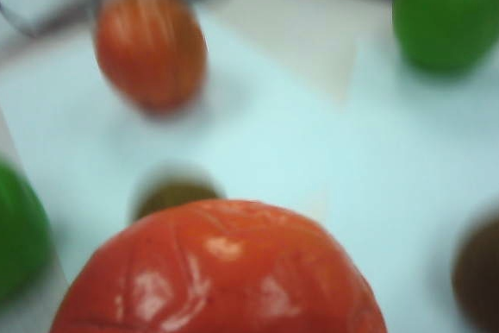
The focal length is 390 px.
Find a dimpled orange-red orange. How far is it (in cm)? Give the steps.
Location: (150, 43)
Edge pixels: (96, 54), (206, 54)
Span in the image = 206 - 96 = 110 px
True span: about 7.3 cm
Depth = focal length * true span / span in the image = 390 * 7.3 / 110 = 25.9 cm
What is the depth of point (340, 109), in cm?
28.6
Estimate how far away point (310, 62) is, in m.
0.327
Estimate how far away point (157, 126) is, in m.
0.297
